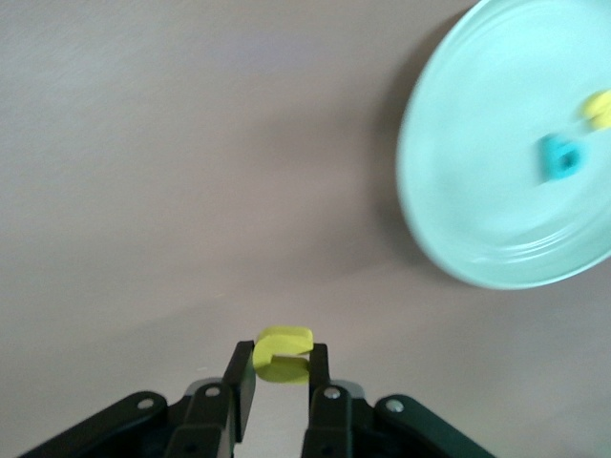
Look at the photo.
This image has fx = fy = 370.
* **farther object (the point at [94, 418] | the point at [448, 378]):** The point at [448, 378].
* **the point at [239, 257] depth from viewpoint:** 25.4 cm.
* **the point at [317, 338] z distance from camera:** 28.6 cm.
